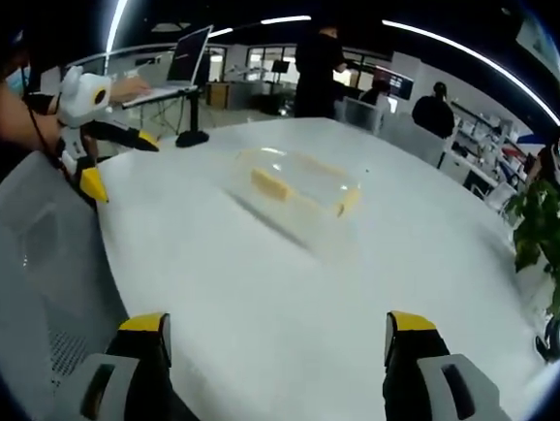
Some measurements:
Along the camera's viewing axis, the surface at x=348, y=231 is 309 mm out.
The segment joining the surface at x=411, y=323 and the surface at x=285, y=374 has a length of 118 mm.
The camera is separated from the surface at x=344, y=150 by 653 mm.
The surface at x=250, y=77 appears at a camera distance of 4560 mm.
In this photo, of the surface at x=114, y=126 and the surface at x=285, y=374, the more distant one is the surface at x=114, y=126.
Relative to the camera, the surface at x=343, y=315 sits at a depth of 193 mm.
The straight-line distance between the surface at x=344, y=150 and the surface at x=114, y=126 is 643 mm.
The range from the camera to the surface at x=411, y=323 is 88 mm.
